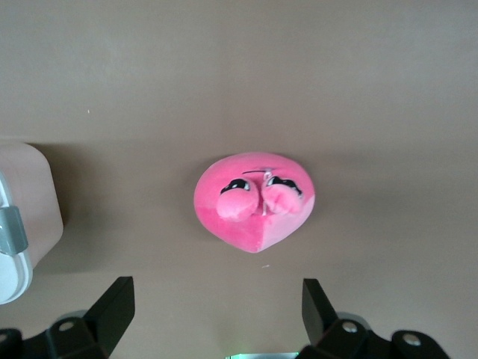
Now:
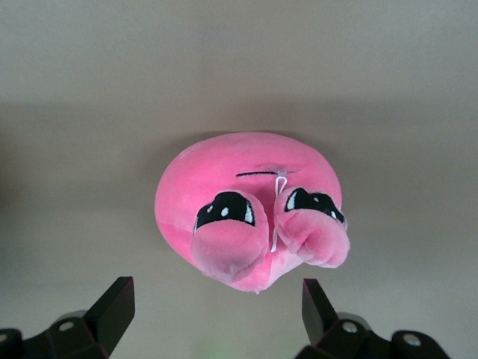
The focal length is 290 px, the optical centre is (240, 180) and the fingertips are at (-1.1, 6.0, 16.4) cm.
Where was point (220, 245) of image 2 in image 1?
[231, 198]
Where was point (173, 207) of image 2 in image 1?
[205, 196]
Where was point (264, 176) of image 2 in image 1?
[258, 173]
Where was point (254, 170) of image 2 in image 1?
[252, 170]
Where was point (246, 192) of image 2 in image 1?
[246, 179]
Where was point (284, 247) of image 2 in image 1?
[270, 212]
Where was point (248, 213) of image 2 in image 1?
[246, 186]
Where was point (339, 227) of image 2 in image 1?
[297, 194]
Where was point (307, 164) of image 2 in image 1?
[285, 167]
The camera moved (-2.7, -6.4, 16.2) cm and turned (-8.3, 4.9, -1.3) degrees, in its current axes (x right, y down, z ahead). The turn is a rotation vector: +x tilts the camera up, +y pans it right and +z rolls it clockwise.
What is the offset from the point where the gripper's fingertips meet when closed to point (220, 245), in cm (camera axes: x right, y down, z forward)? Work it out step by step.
Same point in image 1: (231, 198)
Lens distortion: small
With the camera's turn undone = (231, 198) rotated by (8.3, -4.9, 1.3) degrees = (206, 155)
Disparity in y = 155 - 245 = -90 px
Pixels from centre = 155 - 180 = -25 px
Depth = (focal length * move down - pixels from centre * move ahead) / disparity = (290 * (-6.4) - (-25) * 16.2) / (-90) = (-1856 - (-405)) / (-90) = -1451 / (-90) = 16.1 cm
Right of the camera = (x - centre x) * depth / focal length = (220 - 240) * 16.1 / 290 = -1.1 cm
Down from the camera = (y - centre y) * depth / focal length = (245 - 180) * 16.1 / 290 = 3.6 cm
Offset = (right, down, depth) - fingertips = (-1.1, 3.6, 16.1) - (-1.1, 6.0, 16.4) = (0.0, -2.4, -0.3) cm
Is that point where the fingertips would close? no
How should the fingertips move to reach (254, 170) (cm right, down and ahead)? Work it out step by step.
Same point in image 1: (252, 170)
Lens distortion: small
With the camera's turn undone = (252, 170) rotated by (8.3, -4.9, 1.3) degrees = (228, 127)
Disparity in y = 127 - 170 = -43 px
Pixels from centre = 127 - 180 = -53 px
Depth = (focal length * move down - pixels from centre * move ahead) / disparity = (290 * (-6.4) - (-53) * 16.2) / (-43) = (-1856 - (-858.6)) / (-43) = -997.4 / (-43) = 23.2 cm
Right of the camera = (x - centre x) * depth / focal length = (254 - 240) * 23.2 / 290 = 1.1 cm
Down from the camera = (y - centre y) * depth / focal length = (170 - 180) * 23.2 / 290 = -0.8 cm
Offset = (right, down, depth) - fingertips = (1.1, -0.8, 23.2) - (-1.1, 6.0, 16.4) = (2.2, -6.8, 6.8) cm
Is that point where the fingertips would close? no
